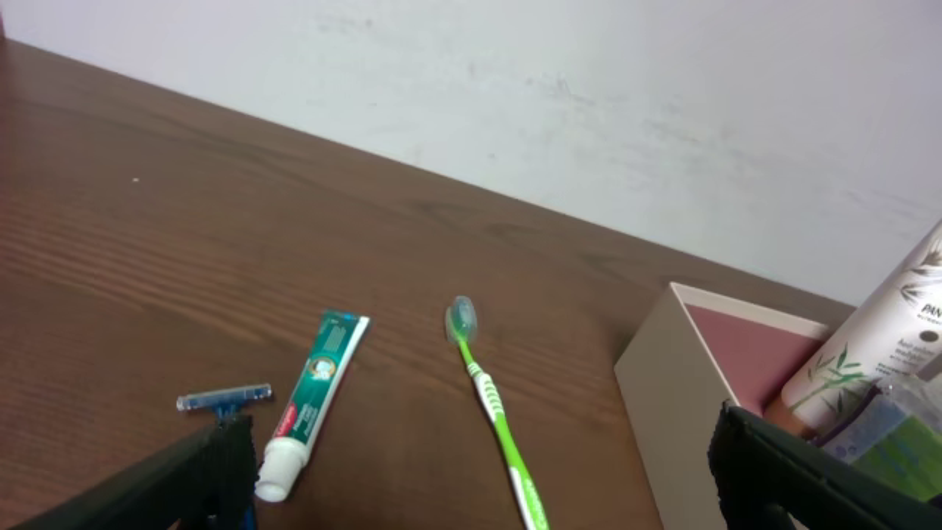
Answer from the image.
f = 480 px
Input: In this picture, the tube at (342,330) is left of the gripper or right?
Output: Confirmed: left.
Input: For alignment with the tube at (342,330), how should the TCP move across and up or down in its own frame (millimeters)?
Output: Shift 90 mm left and 110 mm down.
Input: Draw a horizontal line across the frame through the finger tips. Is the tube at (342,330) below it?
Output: No.
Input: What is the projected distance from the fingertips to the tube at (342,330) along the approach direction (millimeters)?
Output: 201 mm forward.
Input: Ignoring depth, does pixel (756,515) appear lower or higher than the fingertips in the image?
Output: In the image, pixel (756,515) appears lower than the fingertips.
